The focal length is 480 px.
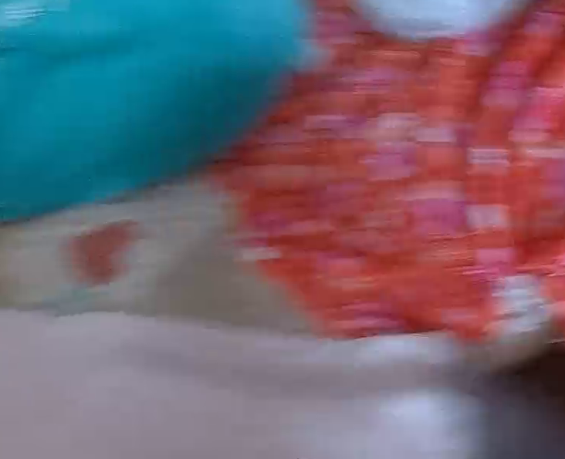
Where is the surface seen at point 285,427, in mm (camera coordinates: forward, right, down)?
(231, -1, 102)

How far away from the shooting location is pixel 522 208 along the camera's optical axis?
239mm

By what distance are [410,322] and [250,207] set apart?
0.150 m

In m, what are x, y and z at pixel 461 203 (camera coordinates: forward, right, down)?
(0.268, 0.104, -0.018)

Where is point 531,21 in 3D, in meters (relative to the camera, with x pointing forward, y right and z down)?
(0.239, 0.136, -0.135)

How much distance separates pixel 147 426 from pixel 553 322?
229 millimetres

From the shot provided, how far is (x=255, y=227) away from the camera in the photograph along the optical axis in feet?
1.100

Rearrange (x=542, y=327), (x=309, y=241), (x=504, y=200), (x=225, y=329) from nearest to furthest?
(x=542, y=327) < (x=504, y=200) < (x=225, y=329) < (x=309, y=241)

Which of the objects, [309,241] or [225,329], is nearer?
[225,329]

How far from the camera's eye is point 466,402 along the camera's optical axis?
20.7 cm

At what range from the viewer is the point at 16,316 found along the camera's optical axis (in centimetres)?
31.1

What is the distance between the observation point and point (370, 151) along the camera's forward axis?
32.9 cm

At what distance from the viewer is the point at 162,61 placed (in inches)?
12.79

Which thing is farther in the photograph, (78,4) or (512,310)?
(78,4)

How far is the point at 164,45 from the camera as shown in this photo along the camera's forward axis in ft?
1.055

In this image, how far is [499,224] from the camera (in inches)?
9.73

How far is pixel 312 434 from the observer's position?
0.224 metres

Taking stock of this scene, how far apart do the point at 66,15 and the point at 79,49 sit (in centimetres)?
3.1

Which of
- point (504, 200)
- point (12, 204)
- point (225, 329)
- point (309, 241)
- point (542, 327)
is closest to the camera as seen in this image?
point (542, 327)

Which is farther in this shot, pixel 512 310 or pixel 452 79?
pixel 452 79

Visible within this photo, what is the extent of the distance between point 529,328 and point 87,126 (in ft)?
1.065

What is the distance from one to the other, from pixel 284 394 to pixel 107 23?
0.283m

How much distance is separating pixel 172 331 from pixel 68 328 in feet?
0.264
